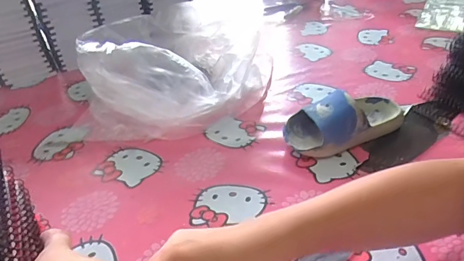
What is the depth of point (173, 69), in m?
0.584
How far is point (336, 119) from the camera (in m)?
0.498
